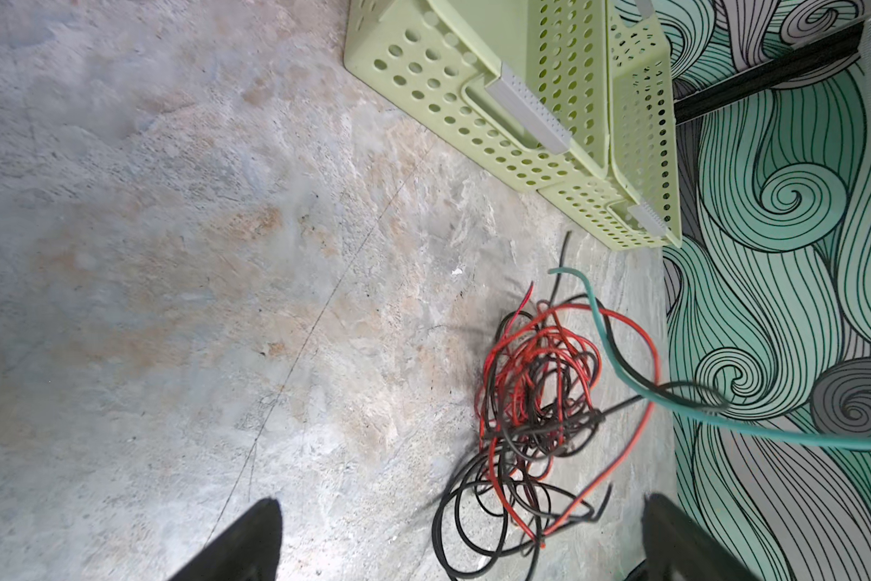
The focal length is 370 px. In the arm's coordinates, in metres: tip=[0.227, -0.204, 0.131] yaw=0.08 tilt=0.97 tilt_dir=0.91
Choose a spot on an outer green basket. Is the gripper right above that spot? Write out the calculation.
Outer green basket: pixel (440, 26)
Spot straight below the gripper: (277, 451)
Offset right in the image ≈ 0.034 m
Offset up in the image ≈ 0.197 m
Image right, in the arm's axes = (cos(yaw), sin(yaw)) = (cos(0.08), sin(0.08)) = (0.997, 0.080)
Image up, in the arm's axes = (-sin(yaw), cos(yaw)) = (-0.080, 0.997)
Move = offset right × image right + offset up × image up = 0.034 × (0.997, 0.080) + 0.197 × (-0.080, 0.997) = (0.018, 0.199) m
Goal = tip + move = (0.227, -0.204) + (0.018, 0.199) = (0.245, -0.005) m
Distance to move = √(0.018² + 0.199²) = 0.200 m
Lined up (within 0.02 m)? 0.200 ≥ 0.02, so no
